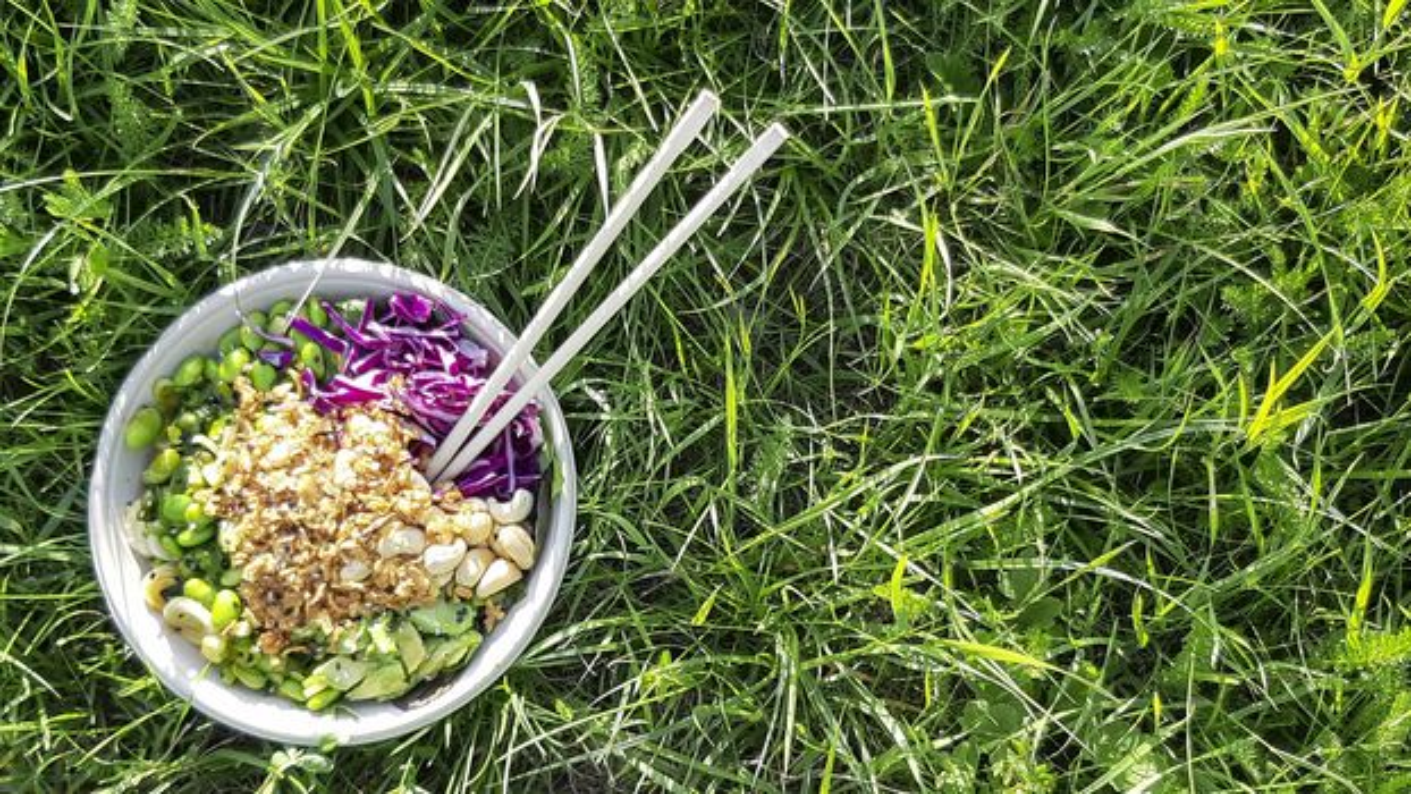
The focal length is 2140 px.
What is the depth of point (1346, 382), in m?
0.884
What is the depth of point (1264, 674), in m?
0.882
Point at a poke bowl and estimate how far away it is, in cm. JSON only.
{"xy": [325, 504], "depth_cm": 81.1}
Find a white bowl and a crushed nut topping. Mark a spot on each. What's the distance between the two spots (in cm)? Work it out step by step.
White bowl: at (184, 654), depth ≈ 83.6 cm
Crushed nut topping: at (325, 513), depth ≈ 81.1 cm
Offset in the image plane ≈ 8.2 cm
Depth offset = 83.6 − 81.1 = 2.5 cm
Distance = √(offset in the image plane² + depth offset²) = √(8.2² + 2.5²) = 8.6 cm
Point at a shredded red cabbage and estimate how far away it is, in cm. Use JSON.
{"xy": [423, 382], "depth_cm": 84.9}
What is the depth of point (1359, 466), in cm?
91.1
